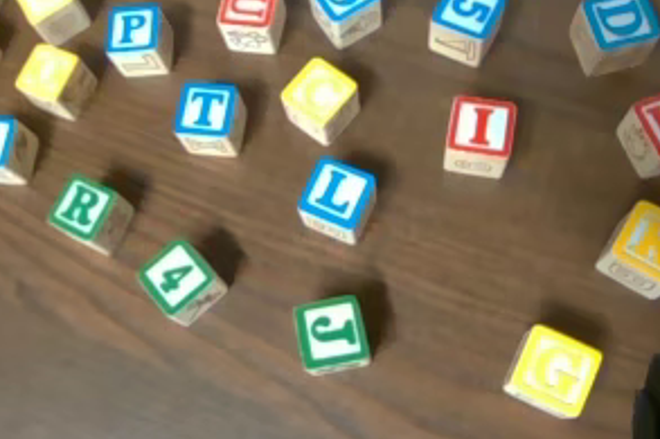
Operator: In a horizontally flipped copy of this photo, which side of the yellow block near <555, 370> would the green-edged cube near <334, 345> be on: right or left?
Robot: Right
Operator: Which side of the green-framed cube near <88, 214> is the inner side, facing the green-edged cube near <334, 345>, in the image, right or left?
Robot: Right
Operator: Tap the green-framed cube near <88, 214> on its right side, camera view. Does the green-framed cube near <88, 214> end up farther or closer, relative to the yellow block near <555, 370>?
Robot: Farther
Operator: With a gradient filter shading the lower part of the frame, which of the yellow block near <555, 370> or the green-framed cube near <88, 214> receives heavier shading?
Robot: The yellow block
